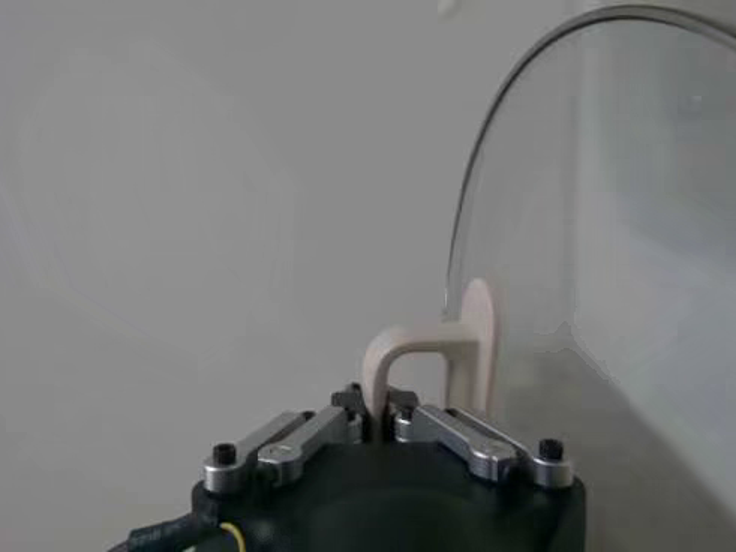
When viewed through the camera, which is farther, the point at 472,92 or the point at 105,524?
the point at 105,524

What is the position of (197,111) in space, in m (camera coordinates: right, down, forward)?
(-0.209, -0.200, 0.591)

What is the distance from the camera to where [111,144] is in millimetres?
602

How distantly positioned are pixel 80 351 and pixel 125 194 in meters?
0.226

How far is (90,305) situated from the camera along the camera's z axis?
0.642 meters

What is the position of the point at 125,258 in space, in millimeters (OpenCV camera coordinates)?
(-320, -23, 633)

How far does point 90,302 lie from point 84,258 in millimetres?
59

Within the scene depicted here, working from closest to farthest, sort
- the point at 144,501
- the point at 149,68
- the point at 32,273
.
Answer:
1. the point at 149,68
2. the point at 32,273
3. the point at 144,501

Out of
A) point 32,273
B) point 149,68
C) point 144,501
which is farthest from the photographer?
point 144,501

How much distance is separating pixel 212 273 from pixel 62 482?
14.93 inches

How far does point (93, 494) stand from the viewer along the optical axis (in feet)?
2.246

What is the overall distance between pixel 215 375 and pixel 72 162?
33.0cm

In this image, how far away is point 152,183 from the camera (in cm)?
61.3

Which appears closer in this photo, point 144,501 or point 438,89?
point 438,89

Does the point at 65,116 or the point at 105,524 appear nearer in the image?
the point at 65,116

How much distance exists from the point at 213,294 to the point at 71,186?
0.743ft

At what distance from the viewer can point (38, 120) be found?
59.7 centimetres

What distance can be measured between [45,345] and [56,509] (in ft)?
0.820

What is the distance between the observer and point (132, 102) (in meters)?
0.590

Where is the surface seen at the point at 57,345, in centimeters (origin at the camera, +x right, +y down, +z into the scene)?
(-42.3, 9.5, 64.7)

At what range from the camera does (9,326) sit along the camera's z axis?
0.640 meters

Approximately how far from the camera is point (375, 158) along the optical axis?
609 millimetres

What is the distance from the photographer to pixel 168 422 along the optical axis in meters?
0.668
